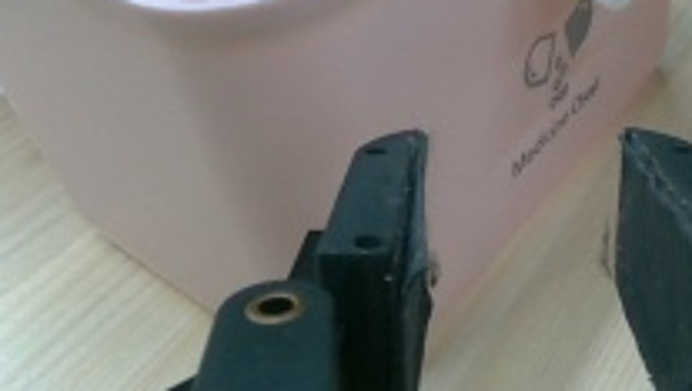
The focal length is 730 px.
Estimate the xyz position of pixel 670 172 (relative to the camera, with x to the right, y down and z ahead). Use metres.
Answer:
(0.039, -0.003, 0.083)

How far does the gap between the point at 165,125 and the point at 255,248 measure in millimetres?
35

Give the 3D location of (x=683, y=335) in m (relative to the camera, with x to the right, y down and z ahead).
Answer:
(0.037, 0.016, 0.076)

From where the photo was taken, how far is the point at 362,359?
7.8cm

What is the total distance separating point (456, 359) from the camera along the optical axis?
0.710ft

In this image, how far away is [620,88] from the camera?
0.879ft

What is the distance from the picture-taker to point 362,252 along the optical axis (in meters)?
0.075

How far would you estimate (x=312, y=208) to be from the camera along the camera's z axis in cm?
15.8

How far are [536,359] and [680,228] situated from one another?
14.4 cm

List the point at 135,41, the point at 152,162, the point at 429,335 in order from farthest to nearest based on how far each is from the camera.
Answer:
the point at 429,335 > the point at 152,162 > the point at 135,41

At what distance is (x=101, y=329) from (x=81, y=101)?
0.302 feet

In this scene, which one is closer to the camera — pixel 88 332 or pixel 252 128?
pixel 252 128

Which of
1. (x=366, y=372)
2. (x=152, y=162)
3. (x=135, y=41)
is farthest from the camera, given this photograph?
(x=152, y=162)

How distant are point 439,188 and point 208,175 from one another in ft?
0.196

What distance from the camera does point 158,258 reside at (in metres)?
0.242

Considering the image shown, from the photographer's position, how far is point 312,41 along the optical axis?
0.429 feet

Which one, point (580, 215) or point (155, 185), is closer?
point (155, 185)

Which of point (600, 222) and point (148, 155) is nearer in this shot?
point (148, 155)

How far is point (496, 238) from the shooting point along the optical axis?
23.2cm

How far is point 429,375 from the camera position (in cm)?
21.5

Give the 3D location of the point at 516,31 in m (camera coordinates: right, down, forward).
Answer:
(0.044, -0.042, 0.182)

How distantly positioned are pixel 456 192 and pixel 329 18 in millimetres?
81

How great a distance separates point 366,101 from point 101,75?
59mm
